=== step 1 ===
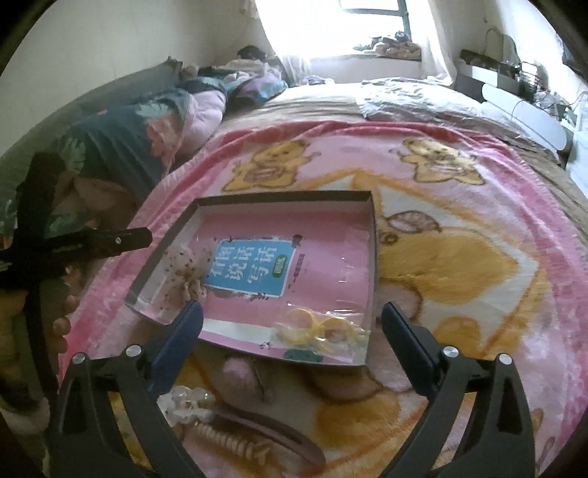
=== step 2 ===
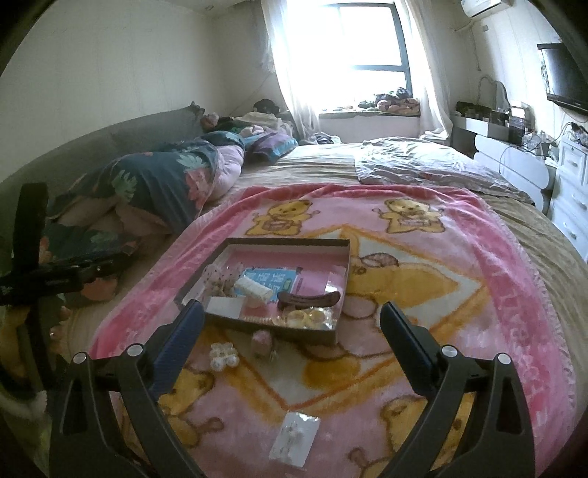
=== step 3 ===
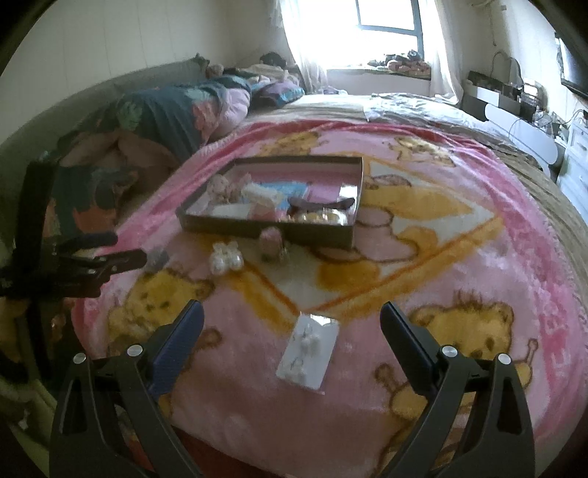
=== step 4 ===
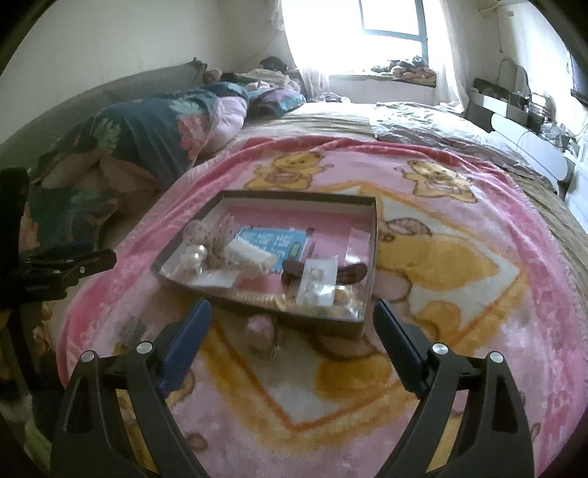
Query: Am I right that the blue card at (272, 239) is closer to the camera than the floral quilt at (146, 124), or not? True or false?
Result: True.
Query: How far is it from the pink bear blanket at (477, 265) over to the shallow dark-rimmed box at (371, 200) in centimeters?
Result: Approximately 20.7 cm.
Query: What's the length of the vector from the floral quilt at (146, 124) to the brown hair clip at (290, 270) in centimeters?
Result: Approximately 51.6 cm.
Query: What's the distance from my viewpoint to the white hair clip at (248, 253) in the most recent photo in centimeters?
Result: Approximately 28.5 cm.
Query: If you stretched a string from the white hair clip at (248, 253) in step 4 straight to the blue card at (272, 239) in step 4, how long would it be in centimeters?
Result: Approximately 7.6 cm.
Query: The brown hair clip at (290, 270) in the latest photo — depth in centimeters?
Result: Approximately 27.8 cm.
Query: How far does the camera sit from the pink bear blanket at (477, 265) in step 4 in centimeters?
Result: Approximately 25.4 cm.
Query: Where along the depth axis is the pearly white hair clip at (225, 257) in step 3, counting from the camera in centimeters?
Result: Approximately 27.1 cm.
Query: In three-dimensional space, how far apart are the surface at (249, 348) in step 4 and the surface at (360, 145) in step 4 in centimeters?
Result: Approximately 63.6 cm.
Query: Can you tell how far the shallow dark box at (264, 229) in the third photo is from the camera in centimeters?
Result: Approximately 31.0 cm.
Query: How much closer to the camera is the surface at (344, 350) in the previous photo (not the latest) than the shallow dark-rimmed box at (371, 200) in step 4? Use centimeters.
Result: 16.5 cm.
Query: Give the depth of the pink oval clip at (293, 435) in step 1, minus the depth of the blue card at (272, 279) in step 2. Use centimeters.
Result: -30.3 cm.
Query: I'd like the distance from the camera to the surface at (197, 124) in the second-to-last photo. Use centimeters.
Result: Approximately 59.4 cm.
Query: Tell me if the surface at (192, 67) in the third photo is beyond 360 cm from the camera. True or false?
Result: False.
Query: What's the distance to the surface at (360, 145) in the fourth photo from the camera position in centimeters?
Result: Approximately 63.1 cm.
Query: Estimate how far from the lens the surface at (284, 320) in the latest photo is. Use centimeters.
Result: Approximately 22.9 cm.
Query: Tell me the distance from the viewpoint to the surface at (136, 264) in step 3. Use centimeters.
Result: Approximately 16.7 cm.
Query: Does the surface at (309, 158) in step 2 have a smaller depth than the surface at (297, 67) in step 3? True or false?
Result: True.
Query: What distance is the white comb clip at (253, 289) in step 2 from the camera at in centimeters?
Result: Approximately 37.6 cm.
